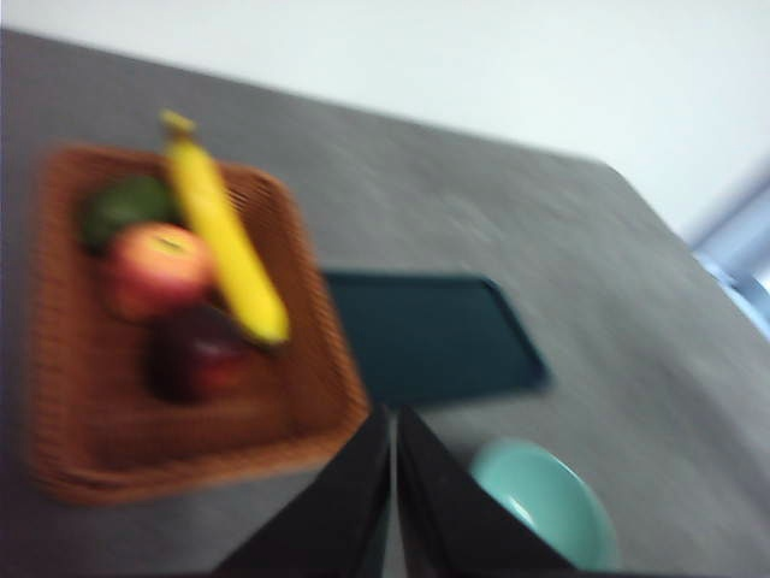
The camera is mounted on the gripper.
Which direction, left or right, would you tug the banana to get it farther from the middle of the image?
left
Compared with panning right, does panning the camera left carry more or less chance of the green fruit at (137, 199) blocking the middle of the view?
more
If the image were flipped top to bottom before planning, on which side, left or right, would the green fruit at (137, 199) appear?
left
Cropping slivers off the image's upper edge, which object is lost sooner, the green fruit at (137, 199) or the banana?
the green fruit
